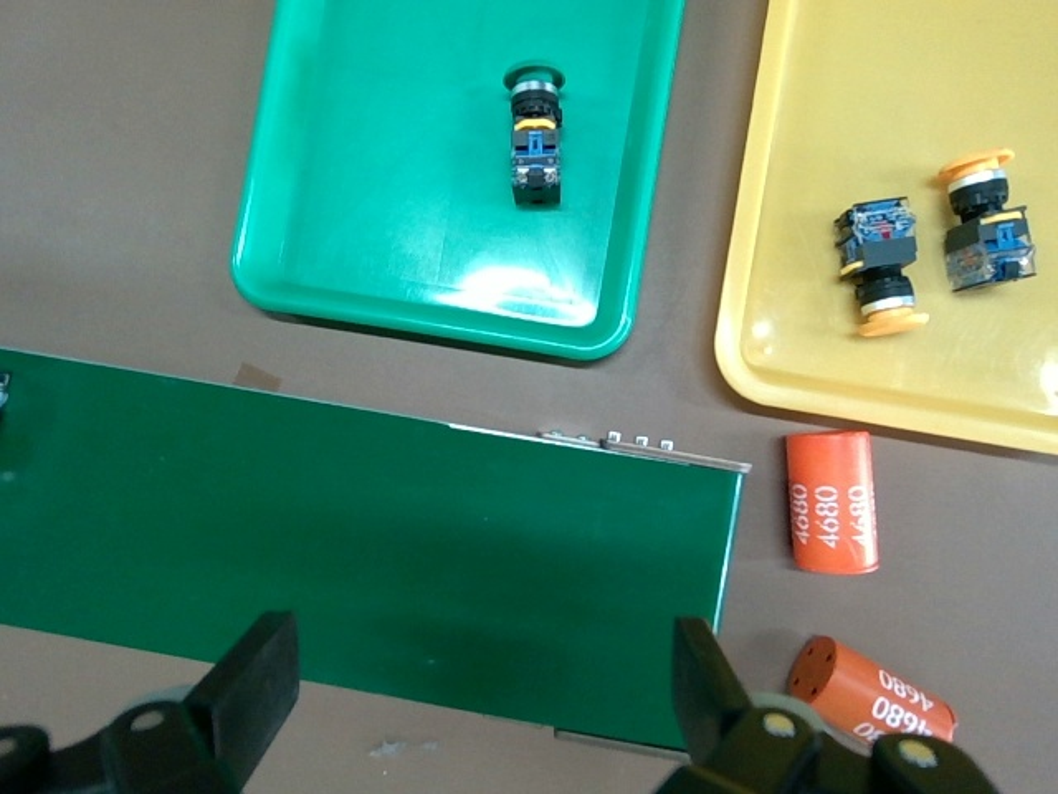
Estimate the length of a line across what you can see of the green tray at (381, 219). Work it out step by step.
True span ≈ 25.0 cm
Opposite edges: (258, 120), (653, 184)
Span in pixels = √((653 − 258)² + (184 − 120)²) = 400 px
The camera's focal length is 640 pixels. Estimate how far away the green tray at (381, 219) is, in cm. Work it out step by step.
Depth = focal length × true span ÷ span in pixels = 640 × 25.0 ÷ 400 = 40.0 cm
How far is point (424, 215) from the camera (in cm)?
41.6
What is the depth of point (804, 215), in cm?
40.7
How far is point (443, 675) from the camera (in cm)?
33.8
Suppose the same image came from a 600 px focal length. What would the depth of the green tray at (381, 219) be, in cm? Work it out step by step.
Depth = focal length × true span ÷ span in pixels = 600 × 25.0 ÷ 400 = 37.5 cm
